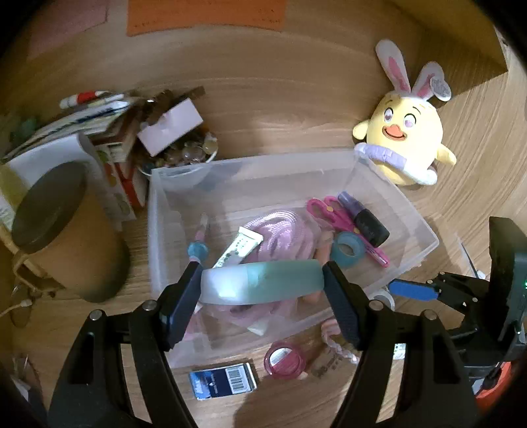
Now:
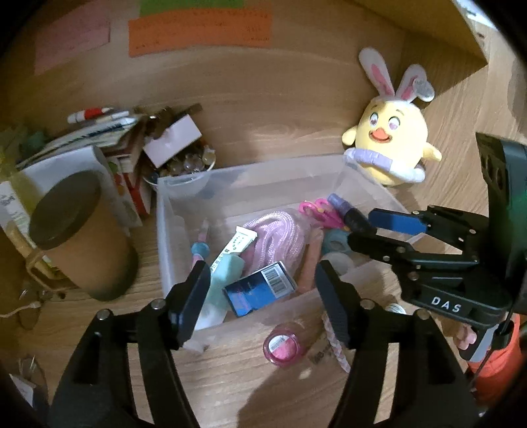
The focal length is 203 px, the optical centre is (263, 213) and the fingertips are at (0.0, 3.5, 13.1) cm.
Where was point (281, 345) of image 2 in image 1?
[283, 359]
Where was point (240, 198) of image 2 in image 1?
[243, 192]
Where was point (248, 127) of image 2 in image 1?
[254, 115]
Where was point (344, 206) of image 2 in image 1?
[355, 207]
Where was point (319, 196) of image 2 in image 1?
[329, 193]
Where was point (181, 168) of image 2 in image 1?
[179, 157]
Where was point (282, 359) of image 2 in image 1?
[283, 373]
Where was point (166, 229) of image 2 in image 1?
[160, 226]
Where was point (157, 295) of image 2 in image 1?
[151, 297]
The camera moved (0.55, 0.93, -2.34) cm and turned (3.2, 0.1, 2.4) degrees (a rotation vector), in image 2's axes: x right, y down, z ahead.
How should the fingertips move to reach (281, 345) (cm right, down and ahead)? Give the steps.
Match in image 1: (283, 359)
Lens distortion: too large to triangulate
Depth by eye ~ 15.1 cm
Right of the camera ~ 1.6 cm
Down from the camera ~ 11.7 cm
Offset = (right, down, depth) - fingertips = (1.6, 11.7, 15.1) - (0.0, 3.5, 13.1) = (1.6, 8.2, 2.0) cm
Is that point where the fingertips would close? no
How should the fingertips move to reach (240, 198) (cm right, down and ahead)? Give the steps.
Match in image 1: (243, 192)
Lens distortion: small
Corrected for the turn = (243, 192) rotated by (-3.2, -0.1, -2.4) degrees = (242, 204)
Parallax in y = 204 - 198 = 6 px, too small to triangulate
Depth by eye ~ 25.2 cm
Right of the camera = (x - centre x) * depth / focal length = (240 - 263) * 25.2 / 203 = -2.9 cm
Down from the camera = (y - centre y) * depth / focal length = (198 - 213) * 25.2 / 203 = -1.9 cm
Offset = (right, down, depth) - fingertips = (-2.9, -1.9, 25.2) - (0.0, 3.5, 13.1) = (-2.9, -5.4, 12.1) cm
Is that point where the fingertips would close? no
